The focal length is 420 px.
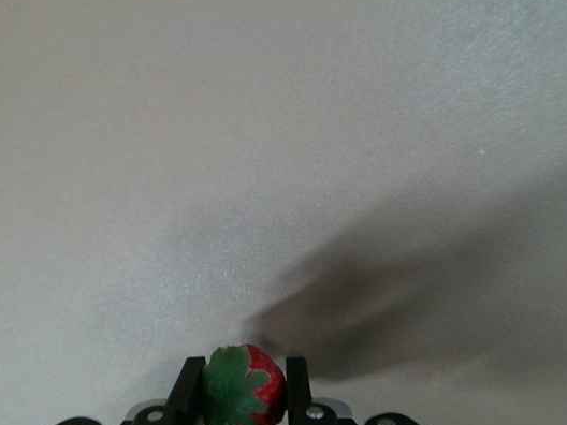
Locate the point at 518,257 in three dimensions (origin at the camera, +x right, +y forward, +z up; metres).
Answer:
(0.079, 0.140, -0.015)

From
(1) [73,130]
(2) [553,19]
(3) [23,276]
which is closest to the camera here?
(2) [553,19]

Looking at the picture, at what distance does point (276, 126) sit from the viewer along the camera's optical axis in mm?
160

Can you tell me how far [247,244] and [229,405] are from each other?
0.063 metres

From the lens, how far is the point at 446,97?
5.53 inches

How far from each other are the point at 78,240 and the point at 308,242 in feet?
0.383

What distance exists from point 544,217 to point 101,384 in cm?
21.3

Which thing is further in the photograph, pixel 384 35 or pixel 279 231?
pixel 279 231

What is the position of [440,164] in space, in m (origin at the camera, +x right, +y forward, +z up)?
(0.054, 0.144, 0.016)

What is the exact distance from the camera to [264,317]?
173 millimetres

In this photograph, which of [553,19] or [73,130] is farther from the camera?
[73,130]

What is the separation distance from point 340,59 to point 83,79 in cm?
11.6

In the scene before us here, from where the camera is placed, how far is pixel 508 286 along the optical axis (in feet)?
0.466

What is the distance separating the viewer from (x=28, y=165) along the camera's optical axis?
0.204 meters

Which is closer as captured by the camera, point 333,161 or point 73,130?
point 333,161

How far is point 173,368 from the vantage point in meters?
0.193

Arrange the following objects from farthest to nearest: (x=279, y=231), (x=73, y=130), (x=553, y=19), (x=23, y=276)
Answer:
1. (x=23, y=276)
2. (x=73, y=130)
3. (x=279, y=231)
4. (x=553, y=19)

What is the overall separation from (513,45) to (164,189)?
0.139 metres

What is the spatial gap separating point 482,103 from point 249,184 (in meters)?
0.087

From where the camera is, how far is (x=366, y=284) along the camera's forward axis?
0.158 metres

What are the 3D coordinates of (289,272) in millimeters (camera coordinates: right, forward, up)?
(2, 167, -24)

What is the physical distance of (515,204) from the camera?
138 millimetres

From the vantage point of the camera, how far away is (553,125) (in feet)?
0.432
